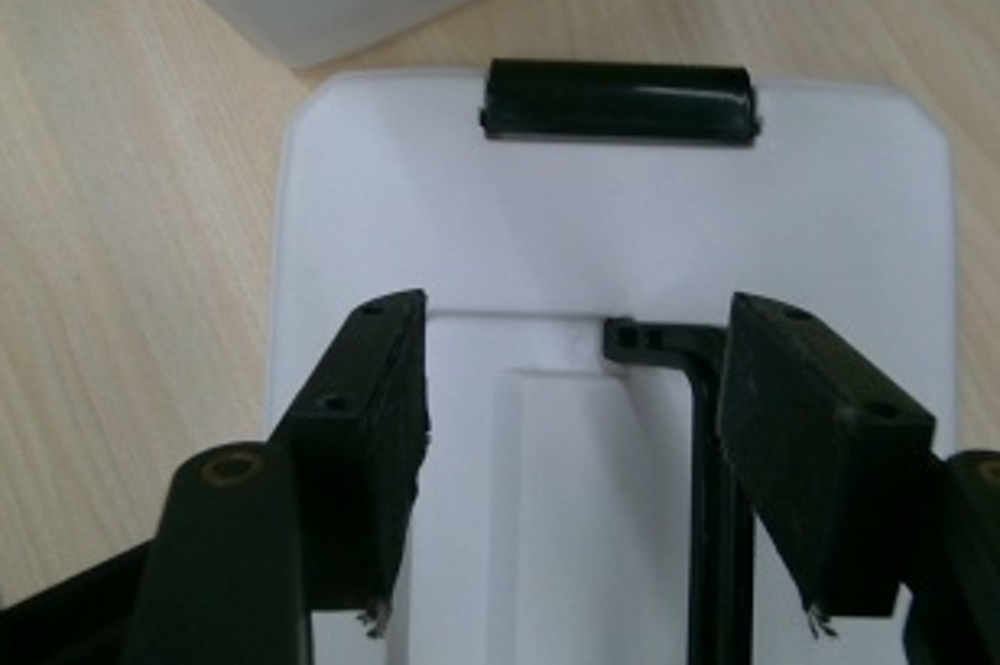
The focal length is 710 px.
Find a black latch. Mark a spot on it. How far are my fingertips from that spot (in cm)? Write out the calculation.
Where the fingertips would meet: pixel (561, 332), depth: about 11.2 cm
Black latch: pixel (618, 102), depth: about 17.8 cm
Forward = object depth - fingertip depth = 17.8 - 11.2 = 6.6 cm
Right of the fingertips: about 2.0 cm
Down from the fingertips: about -5.4 cm
Distance = sqrt(forward^2 + right^2 + down^2) = sqrt(6.6^2 + 2.0^2 + (-5.4)^2) = 8.8 cm
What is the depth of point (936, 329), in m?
0.178
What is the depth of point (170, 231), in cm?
20.8
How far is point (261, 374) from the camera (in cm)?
20.6
